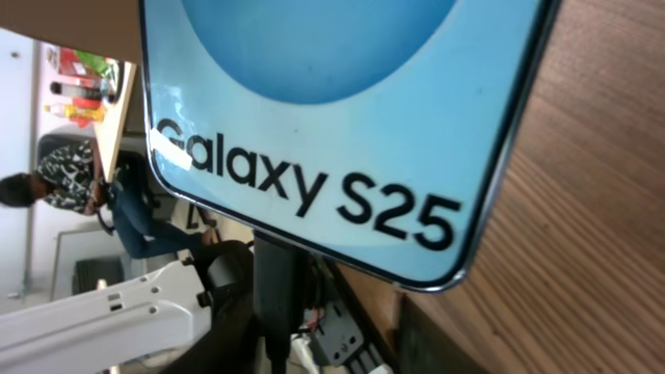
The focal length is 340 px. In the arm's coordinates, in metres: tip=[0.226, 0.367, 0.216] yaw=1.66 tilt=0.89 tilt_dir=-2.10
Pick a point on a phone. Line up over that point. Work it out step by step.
Phone: pixel (336, 105)
Going straight down, the gripper lands at: (542, 241)
Error right in the image ≈ 0.032 m (as if seen from straight overhead; perspective puts the point's pixel left of the landing spot)
Error up in the image ≈ 0.045 m
Image right, in the arm's axes = (cos(yaw), sin(yaw)) = (cos(1.66), sin(1.66)) = (-0.089, 0.996)
Image up, in the arm's axes = (-sin(yaw), cos(yaw)) = (-0.996, -0.089)
Move = error right · image right + error up · image up = 0.032 · (-0.089, 0.996) + 0.045 · (-0.996, -0.089) = (-0.048, 0.028) m
New position = tip + move = (0.226, 0.367) + (-0.048, 0.028) = (0.178, 0.395) m
Distance to move = √((-0.048)² + 0.028²) = 0.056 m
Lined up to begin with (within 0.02 m)? 0.056 ≥ 0.02, so no
